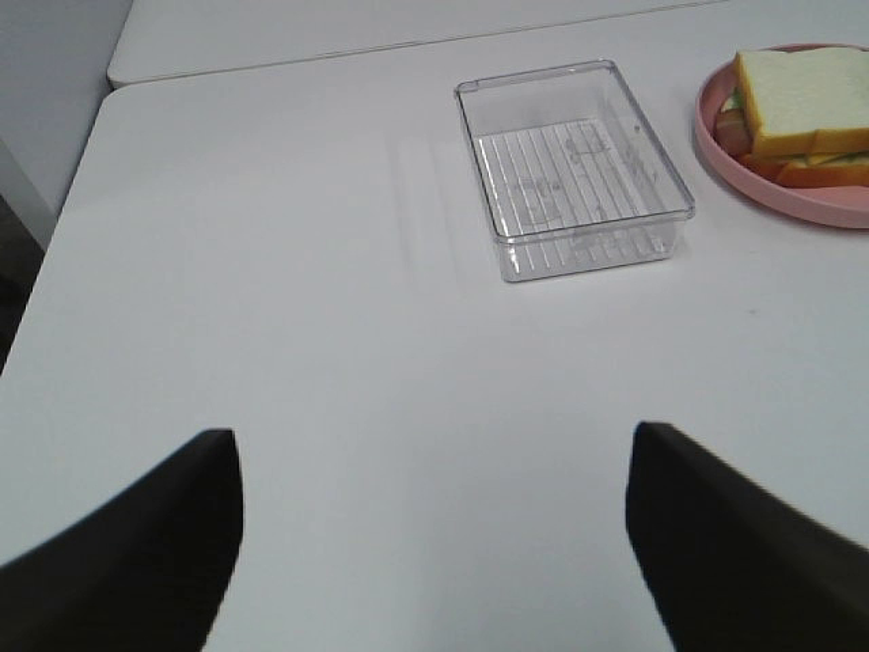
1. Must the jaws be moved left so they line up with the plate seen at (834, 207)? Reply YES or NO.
NO
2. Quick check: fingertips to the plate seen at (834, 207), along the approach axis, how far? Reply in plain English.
The forward distance from the fingertips along the gripper's pointing direction to the plate seen at (834, 207) is 34.5 centimetres.
